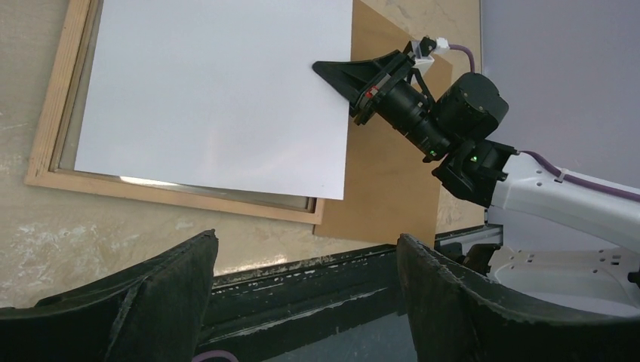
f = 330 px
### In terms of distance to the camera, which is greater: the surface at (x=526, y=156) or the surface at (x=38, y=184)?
the surface at (x=526, y=156)

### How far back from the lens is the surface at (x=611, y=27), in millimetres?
649 millimeters

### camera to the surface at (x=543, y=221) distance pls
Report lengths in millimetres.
768 millimeters

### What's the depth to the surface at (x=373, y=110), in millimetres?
429 millimeters

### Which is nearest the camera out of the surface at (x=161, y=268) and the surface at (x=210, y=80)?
the surface at (x=161, y=268)

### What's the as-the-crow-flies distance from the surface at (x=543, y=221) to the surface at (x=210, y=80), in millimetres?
789 millimeters

